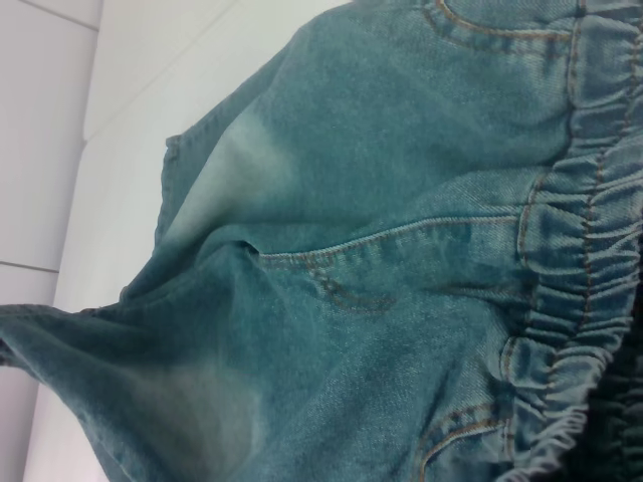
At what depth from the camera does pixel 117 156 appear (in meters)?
0.76

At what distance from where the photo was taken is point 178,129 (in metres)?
0.61

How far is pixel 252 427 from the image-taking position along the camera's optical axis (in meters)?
0.38

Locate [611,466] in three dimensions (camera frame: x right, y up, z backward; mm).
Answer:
(95, -75, -207)

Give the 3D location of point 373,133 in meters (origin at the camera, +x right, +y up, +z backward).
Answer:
(0.024, 0.058, -0.323)

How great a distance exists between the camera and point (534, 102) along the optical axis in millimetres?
251

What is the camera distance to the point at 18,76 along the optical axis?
88.7cm

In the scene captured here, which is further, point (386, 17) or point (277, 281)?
point (277, 281)

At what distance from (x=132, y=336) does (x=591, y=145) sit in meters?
0.37

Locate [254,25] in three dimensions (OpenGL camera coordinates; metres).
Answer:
(-0.061, 0.181, -0.510)

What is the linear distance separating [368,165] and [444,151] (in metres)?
0.05

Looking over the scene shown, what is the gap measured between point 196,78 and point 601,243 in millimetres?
464

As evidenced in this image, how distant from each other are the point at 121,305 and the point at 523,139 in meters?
0.40

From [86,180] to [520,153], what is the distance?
28.59 inches

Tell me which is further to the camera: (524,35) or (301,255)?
(301,255)

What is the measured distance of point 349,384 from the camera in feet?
1.01

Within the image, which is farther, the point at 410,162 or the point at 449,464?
the point at 410,162

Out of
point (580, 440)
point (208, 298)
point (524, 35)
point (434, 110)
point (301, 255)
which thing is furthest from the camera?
point (208, 298)

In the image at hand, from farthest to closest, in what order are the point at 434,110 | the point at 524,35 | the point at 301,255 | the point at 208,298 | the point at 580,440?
the point at 208,298
the point at 301,255
the point at 434,110
the point at 524,35
the point at 580,440

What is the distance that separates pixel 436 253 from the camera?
10.90 inches

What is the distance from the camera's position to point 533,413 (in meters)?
0.23

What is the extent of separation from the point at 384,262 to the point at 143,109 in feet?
1.65

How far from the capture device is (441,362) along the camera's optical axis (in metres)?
0.27
